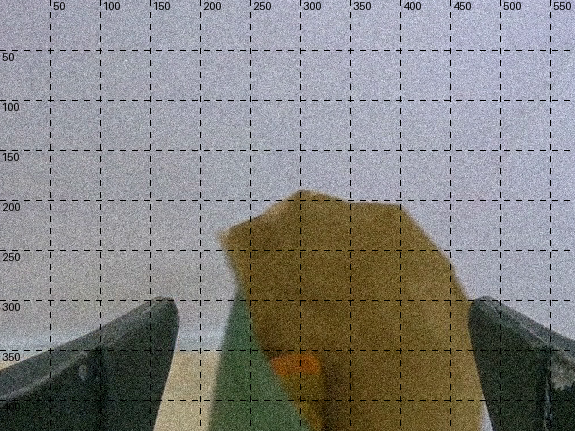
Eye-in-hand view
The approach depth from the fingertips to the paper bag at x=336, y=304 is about 17 cm.
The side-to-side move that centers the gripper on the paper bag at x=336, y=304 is 1 cm right.
